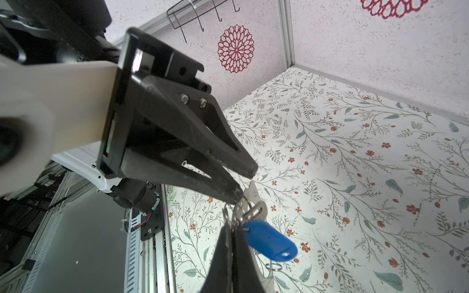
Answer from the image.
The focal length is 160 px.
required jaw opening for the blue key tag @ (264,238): 1.6 centimetres
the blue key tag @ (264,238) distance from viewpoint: 10.4 centimetres
